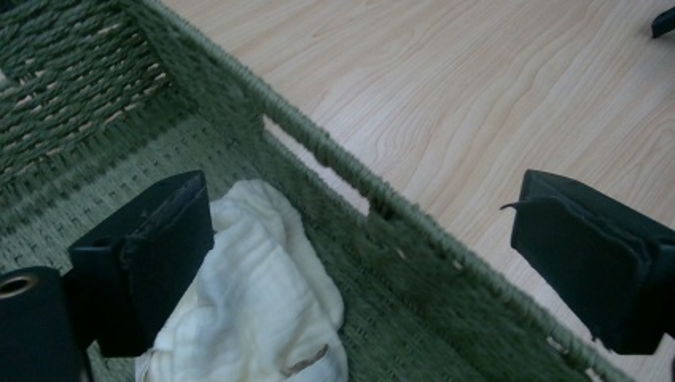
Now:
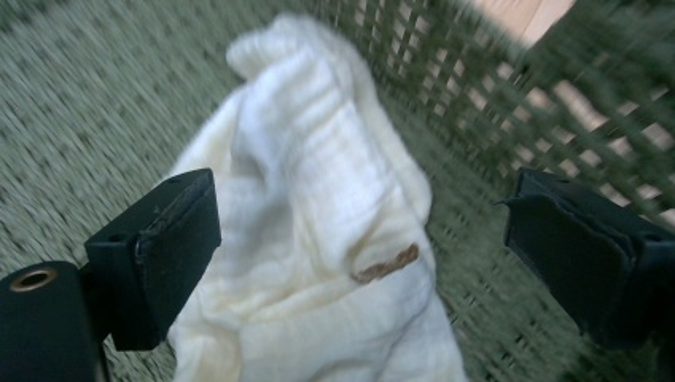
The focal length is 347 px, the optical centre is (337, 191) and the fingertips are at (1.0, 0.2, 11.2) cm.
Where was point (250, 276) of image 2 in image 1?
[211, 377]
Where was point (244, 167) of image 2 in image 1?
[205, 301]
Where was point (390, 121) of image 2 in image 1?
[315, 250]
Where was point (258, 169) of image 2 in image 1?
[213, 303]
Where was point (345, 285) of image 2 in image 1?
[276, 379]
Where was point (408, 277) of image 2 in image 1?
[317, 370]
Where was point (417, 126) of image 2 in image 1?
[336, 251]
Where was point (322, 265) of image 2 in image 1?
[261, 365]
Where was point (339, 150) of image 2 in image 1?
[272, 281]
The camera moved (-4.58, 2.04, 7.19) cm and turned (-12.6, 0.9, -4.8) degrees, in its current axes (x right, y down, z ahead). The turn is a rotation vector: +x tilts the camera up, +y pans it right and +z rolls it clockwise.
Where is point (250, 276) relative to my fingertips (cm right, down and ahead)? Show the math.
Match in image 1: (211, 377)
Lens distortion: small
Corrected for the turn = (211, 377) rotated by (12.6, -0.9, 4.8) degrees = (205, 279)
Shift in x = 205 − 250 = -45 px
Pixels from centre = 205 − 337 = -132 px
Depth = (focal length × move right − pixels from centre × move ahead) / shift = (347 × (-4.58) − (-132) × 7.19) / (-45) = (-1589.26 − (-949.08)) / (-45) = -640.18 / (-45) = 14.2 cm
Right of the camera = (x − centre x) × depth / focal length = (250 − 337) × 14.2 / 347 = -3.6 cm
Down from the camera = (y − centre y) × depth / focal length = (276 − 191) × 14.2 / 347 = 3.5 cm
Offset = (right, down, depth) − fingertips = (-3.6, 3.5, 14.2) − (1.0, 0.2, 11.2) = (-4.6, 3.3, 3.0) cm
Is that point where the fingertips would close? no
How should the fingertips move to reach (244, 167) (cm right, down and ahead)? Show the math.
Match in image 1: (205, 301)
Lens distortion: small
Corrected for the turn = (205, 301) rotated by (12.6, -0.9, 4.8) degrees = (199, 211)
Shift in x = 199 − 244 = -45 px
Pixels from centre = 199 − 337 = -138 px
Depth = (focal length × move right − pixels from centre × move ahead) / shift = (347 × (-4.58) − (-138) × 7.19) / (-45) = (-1589.26 − (-992.22)) / (-45) = -597.04 / (-45) = 13.3 cm
Right of the camera = (x − centre x) × depth / focal length = (244 − 337) × 13.3 / 347 = -3.6 cm
Down from the camera = (y − centre y) × depth / focal length = (167 − 191) × 13.3 / 347 = -0.9 cm
Offset = (right, down, depth) − fingertips = (-3.6, -0.9, 13.3) − (1.0, 0.2, 11.2) = (-4.6, -1.1, 2.1) cm
Is that point where the fingertips would close? no
